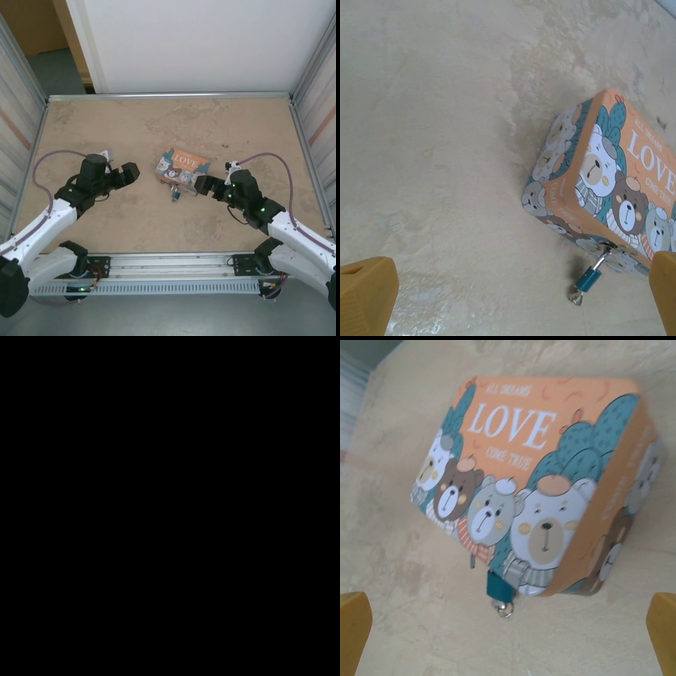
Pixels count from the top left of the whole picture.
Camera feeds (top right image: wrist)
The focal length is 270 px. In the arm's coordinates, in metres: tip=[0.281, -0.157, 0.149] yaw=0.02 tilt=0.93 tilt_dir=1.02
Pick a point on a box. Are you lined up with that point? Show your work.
Box: pixel (626, 176)
Spot straight below the gripper: (412, 254)
Error right in the picture ≈ 0.157 m
Error up in the picture ≈ 0.067 m
Picture right, in the arm's axes = (cos(yaw), sin(yaw)) = (cos(0.02), sin(0.02)) = (1.000, 0.020)
Picture up, in the arm's axes = (-sin(yaw), cos(yaw)) = (-0.020, 1.000)
Move = error right · picture right + error up · picture up = 0.157 · (1.000, 0.020) + 0.067 · (-0.020, 1.000) = (0.156, 0.070) m
Goal = tip + move = (0.281, -0.157) + (0.156, 0.070) = (0.437, -0.087) m
Distance to move = √(0.156² + 0.070²) = 0.171 m
Lined up (within 0.02 m)? 0.171 ≥ 0.02, so no
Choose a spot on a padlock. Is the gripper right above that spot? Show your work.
Padlock: pixel (588, 279)
Spot straight below the gripper: (412, 254)
Error right in the picture ≈ 0.162 m
Error up in the picture ≈ -0.025 m
Picture right, in the arm's axes = (cos(yaw), sin(yaw)) = (cos(0.02), sin(0.02)) = (1.000, 0.020)
Picture up, in the arm's axes = (-sin(yaw), cos(yaw)) = (-0.020, 1.000)
Move = error right · picture right + error up · picture up = 0.162 · (1.000, 0.020) + (-0.025) · (-0.020, 1.000) = (0.163, -0.022) m
Goal = tip + move = (0.281, -0.157) + (0.163, -0.022) = (0.444, -0.179) m
Distance to move = √(0.163² + (-0.022)²) = 0.164 m
Lined up (within 0.02 m)? 0.164 ≥ 0.02, so no
